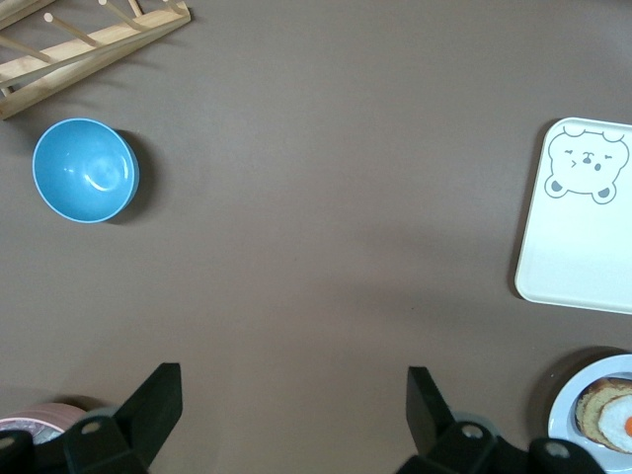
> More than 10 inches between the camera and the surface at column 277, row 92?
yep
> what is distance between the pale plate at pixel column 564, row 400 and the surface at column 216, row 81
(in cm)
67.7 centimetres
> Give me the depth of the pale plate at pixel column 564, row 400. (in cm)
55.7 centimetres
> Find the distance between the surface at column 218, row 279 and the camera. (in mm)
565 millimetres
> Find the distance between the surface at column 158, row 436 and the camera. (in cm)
13.1 centimetres
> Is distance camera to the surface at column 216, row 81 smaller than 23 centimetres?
nope
